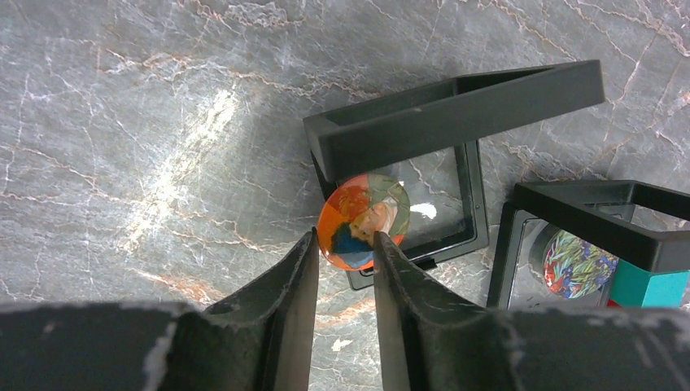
Tell me how far into the scene the point at [201, 50] sits, measured from the camera. Report lengths in cm. Reply in plain English.
The point at [201, 50] appears at a camera distance of 12.9 cm.
Find the distance between the point at [264, 123] and the camera. Report lengths in cm. Reply in plain English.
From the lens, the point at [264, 123] is about 14.0 cm away.
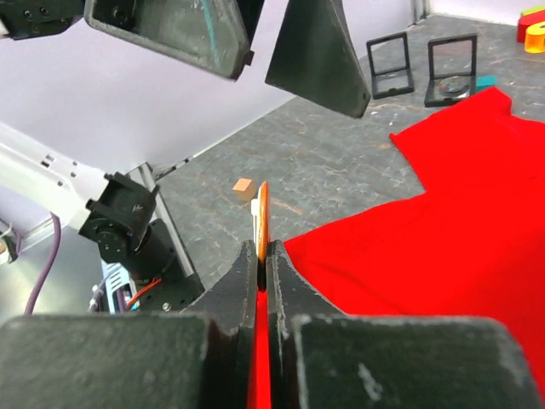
Tell me how far into the scene the point at [429, 290] sits, measured from the camera. Report lengths in cm. Reply in plain English.
The point at [429, 290] appears at a camera distance of 37.3 cm.
Find the distance between the point at [497, 118] and the camera. Report lengths in cm. Reply in plain English.
From the lens, the point at [497, 118] is about 50.7 cm away.
